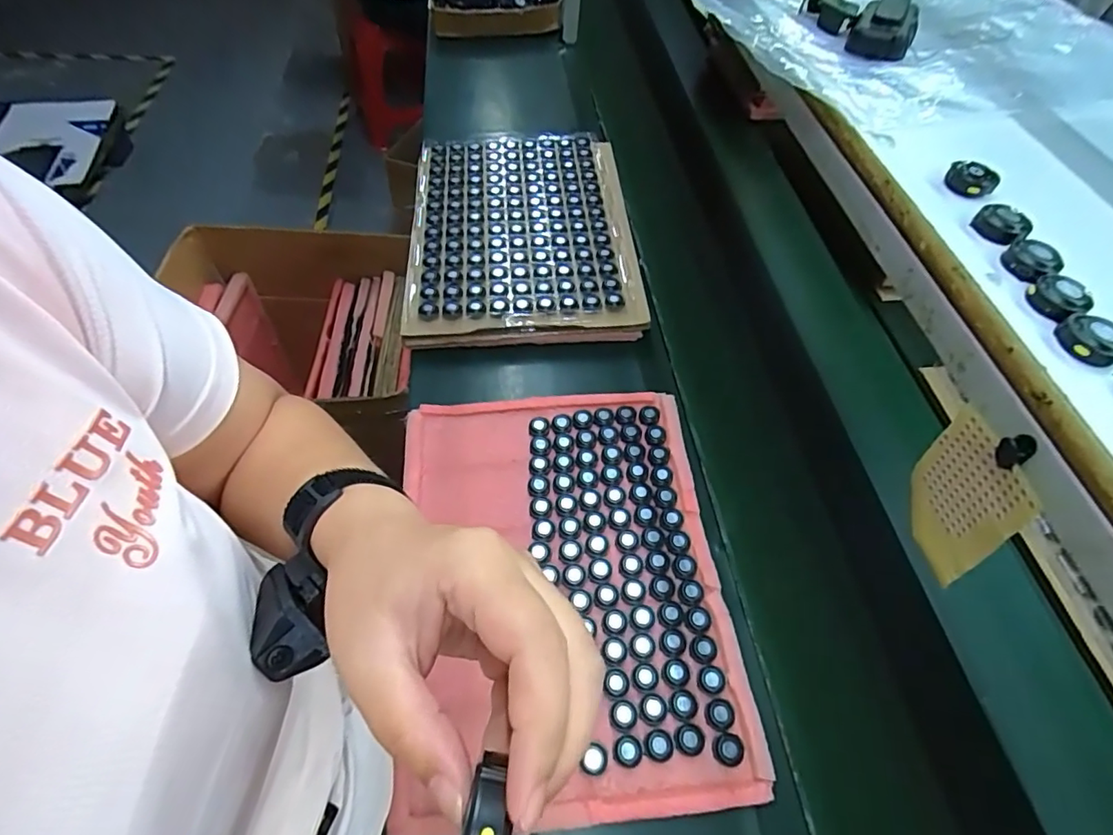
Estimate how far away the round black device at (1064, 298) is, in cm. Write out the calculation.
Opposite edges: (1026, 298), (1092, 298)
True size ≈ 3.8 cm
Size in pixels = 1092 - 1026 = 66 px
Focal length ≈ 540 px
Distance = focal length * true size / size in pixels = 540 * 3.8 / 66 = 31.1 cm
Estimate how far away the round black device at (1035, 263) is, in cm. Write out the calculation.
Opposite edges: (1000, 261), (1063, 261)
True size ≈ 3.8 cm
Size in pixels = 1063 - 1000 = 63 px
Distance = focal length * true size / size in pixels = 540 * 3.8 / 63 = 32.6 cm
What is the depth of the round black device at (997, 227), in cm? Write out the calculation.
Opposite edges: (977, 211), (1025, 238)
True size ≈ 3.5 cm
Size in pixels = sqrt((1025 - 977)^2 + (238 - 211)^2) = 55 px
Distance = focal length * true size / size in pixels = 540 * 3.5 / 55 = 34.4 cm
